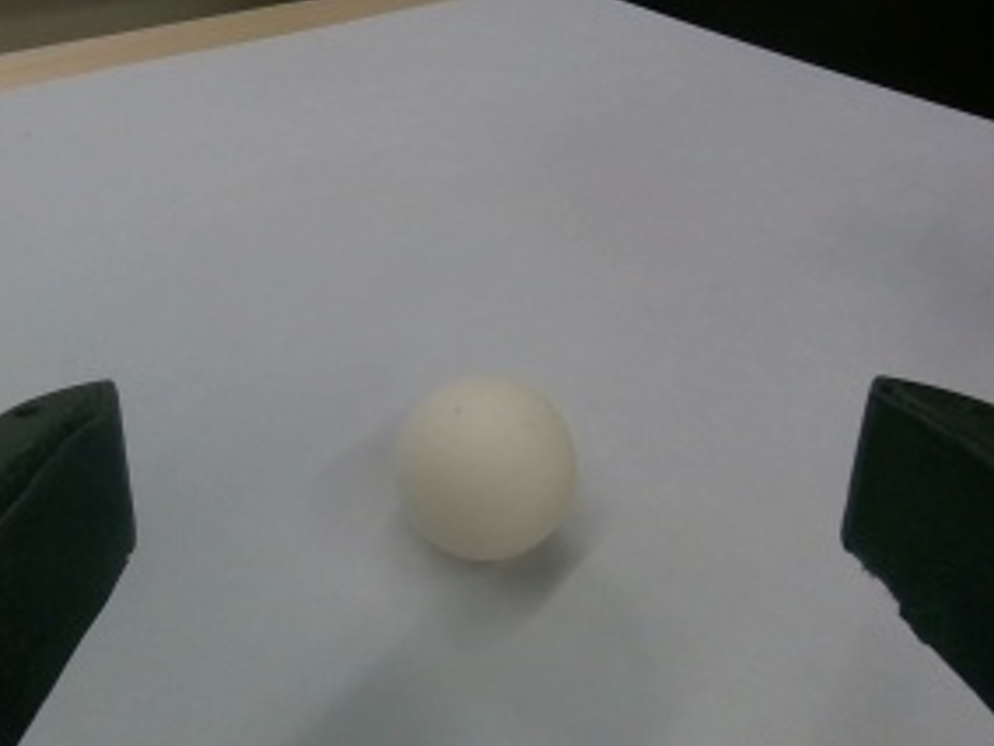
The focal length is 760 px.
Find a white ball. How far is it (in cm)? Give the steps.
Position in the image: (488, 467)
Edges: (393, 469), (579, 469)
Size in the image = 579 − 393 = 186 px
True size ≈ 3.9 cm
Distance from the camera = focal length × true size / size in the image = 760 × 3.9 / 186 = 15.9 cm
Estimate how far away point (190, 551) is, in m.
0.170
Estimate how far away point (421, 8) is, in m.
0.471
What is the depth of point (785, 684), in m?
0.157
